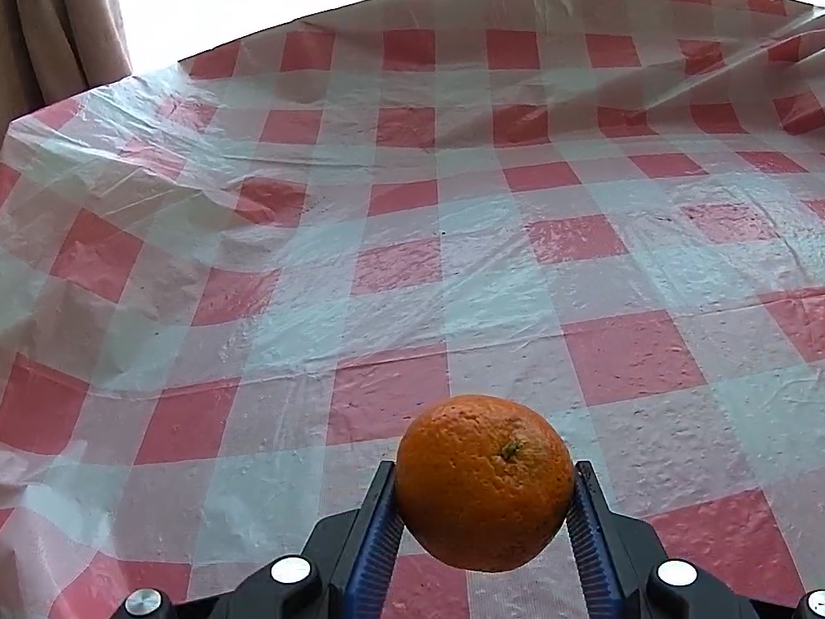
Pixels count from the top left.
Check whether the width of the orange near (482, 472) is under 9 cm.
yes

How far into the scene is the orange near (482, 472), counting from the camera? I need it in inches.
Roughly 3.9 in.

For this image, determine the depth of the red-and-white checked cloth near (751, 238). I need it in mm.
Estimated at 296 mm.

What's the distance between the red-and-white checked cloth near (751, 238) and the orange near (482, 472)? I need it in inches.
Estimated: 11.1 in.

